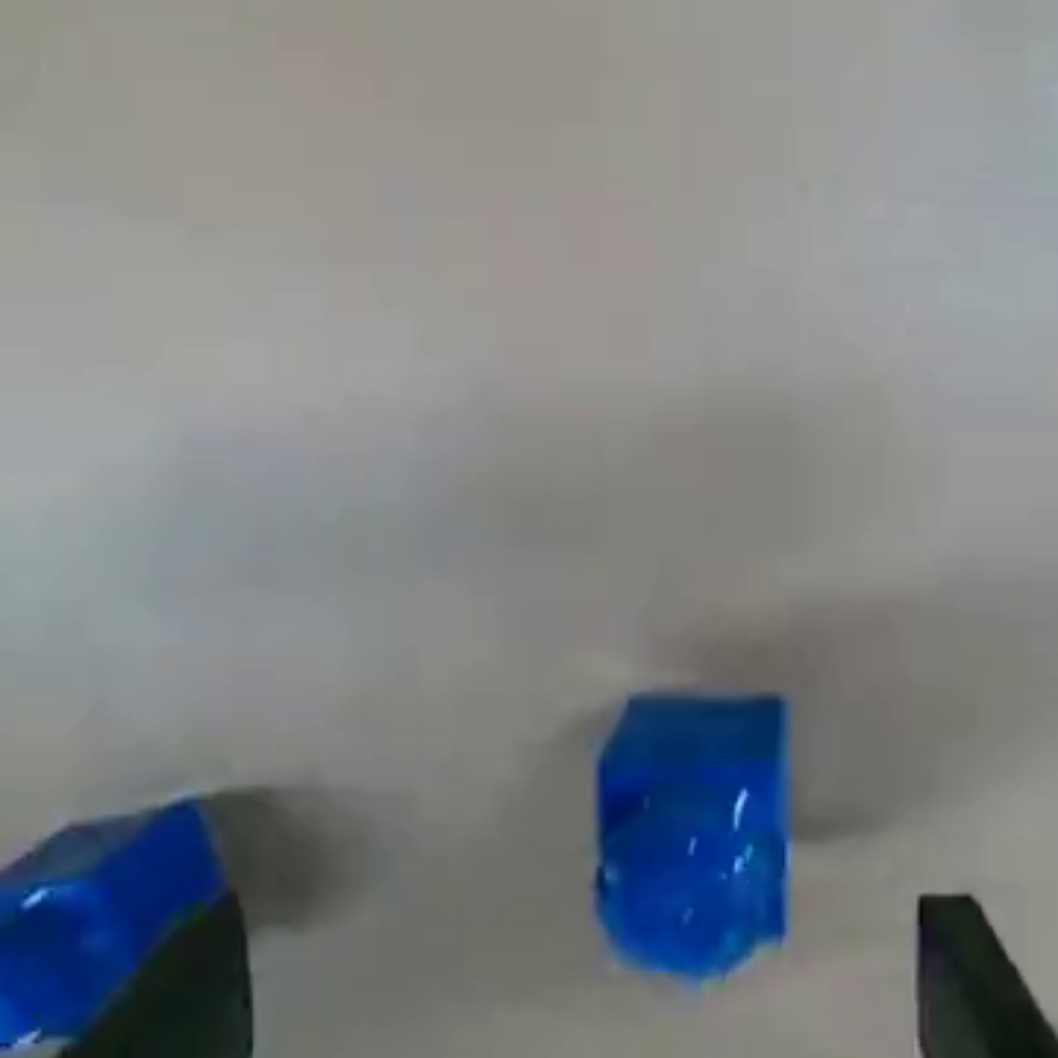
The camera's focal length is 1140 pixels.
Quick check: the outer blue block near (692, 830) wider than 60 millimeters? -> no
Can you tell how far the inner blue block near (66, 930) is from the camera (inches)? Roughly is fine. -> 8 inches or so.
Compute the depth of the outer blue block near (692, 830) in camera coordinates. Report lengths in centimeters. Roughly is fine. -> About 18 centimeters.
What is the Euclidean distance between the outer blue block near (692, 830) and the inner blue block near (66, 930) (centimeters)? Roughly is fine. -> Around 12 centimeters.
